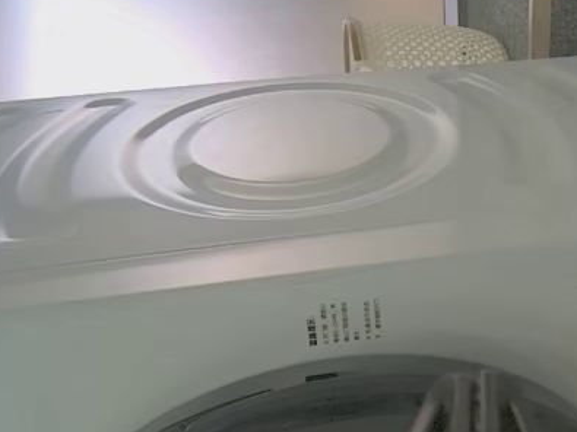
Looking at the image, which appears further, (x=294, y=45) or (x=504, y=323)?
(x=294, y=45)

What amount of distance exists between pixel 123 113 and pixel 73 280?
9.71 inches

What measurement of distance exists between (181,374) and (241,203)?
11.9cm

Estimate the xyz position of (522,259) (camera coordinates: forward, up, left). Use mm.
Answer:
(443, -26, -147)

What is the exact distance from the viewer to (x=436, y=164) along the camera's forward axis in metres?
0.543

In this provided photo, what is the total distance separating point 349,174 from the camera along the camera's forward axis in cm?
53.7

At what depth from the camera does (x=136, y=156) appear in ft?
1.938

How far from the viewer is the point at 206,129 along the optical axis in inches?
24.94

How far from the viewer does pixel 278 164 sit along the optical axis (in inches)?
22.34

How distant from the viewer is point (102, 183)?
22.27 inches

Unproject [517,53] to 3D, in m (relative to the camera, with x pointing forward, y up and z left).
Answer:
(1.076, 0.251, -0.343)

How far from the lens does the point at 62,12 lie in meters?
1.301

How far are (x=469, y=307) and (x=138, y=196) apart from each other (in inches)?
9.64

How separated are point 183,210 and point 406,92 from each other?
27.8 centimetres

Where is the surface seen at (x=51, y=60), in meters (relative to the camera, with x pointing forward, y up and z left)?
(1.328, 0.248, 0.372)

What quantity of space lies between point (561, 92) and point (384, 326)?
0.348 meters

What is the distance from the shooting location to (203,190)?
531mm

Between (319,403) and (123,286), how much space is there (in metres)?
0.133

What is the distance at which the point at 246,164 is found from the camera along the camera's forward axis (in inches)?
22.46

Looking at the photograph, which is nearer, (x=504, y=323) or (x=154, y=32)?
(x=504, y=323)
